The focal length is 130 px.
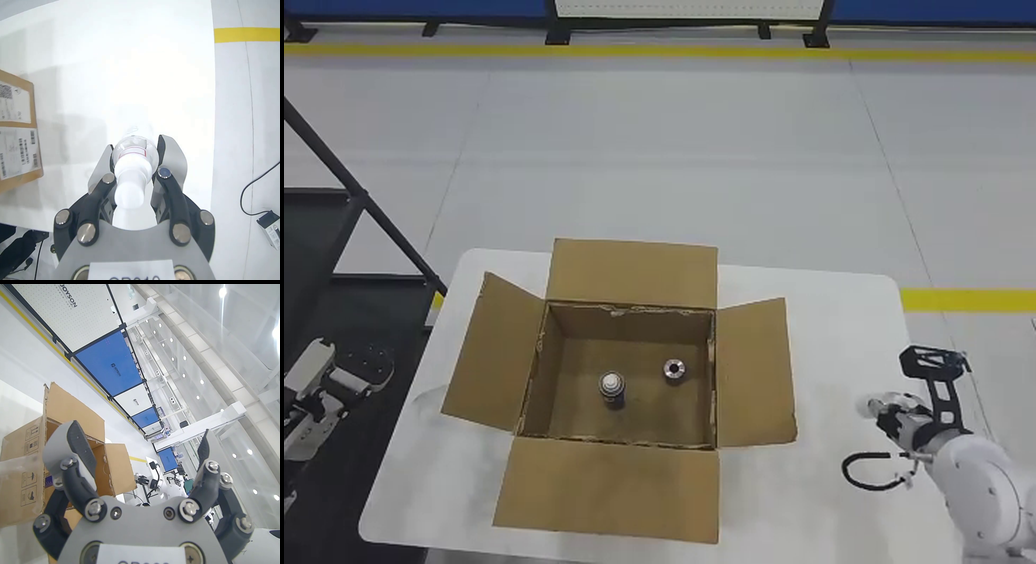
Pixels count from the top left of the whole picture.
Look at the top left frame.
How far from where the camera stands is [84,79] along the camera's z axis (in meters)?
0.287

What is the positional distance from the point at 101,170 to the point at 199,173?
0.243m

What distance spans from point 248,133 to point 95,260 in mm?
1005

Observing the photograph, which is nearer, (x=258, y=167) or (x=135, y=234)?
(x=135, y=234)

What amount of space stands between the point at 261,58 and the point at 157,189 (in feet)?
3.812

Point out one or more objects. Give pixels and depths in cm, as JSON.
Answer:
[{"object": "white bottle", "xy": [132, 169], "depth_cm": 8.1}]

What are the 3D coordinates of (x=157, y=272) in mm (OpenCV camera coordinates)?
(7, 51, 47)

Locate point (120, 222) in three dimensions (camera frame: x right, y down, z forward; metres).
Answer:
(-0.047, 0.198, 0.304)

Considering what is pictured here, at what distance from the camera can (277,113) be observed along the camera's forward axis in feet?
2.451

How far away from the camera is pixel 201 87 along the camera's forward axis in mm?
263

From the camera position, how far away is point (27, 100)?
288mm

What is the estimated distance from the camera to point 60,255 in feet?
0.189

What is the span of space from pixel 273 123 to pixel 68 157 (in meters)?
1.112

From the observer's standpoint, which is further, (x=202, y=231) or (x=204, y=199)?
(x=204, y=199)

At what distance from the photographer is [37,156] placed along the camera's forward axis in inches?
12.14

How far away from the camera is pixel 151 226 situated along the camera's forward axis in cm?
29.7

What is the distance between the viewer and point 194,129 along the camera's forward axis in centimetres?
27.1

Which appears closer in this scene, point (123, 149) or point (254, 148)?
point (123, 149)
